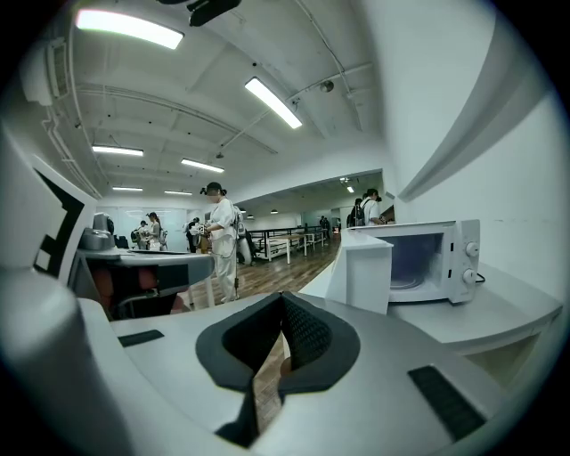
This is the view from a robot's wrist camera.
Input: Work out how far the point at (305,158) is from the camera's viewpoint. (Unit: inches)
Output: 126.4
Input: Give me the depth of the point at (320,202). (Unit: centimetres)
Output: 466.9
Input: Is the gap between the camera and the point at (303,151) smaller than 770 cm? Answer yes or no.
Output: Yes.
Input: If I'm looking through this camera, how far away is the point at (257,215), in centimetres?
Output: 583.4
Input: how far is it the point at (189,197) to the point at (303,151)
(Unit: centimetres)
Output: 533.9
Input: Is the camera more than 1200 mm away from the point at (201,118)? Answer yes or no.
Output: Yes.
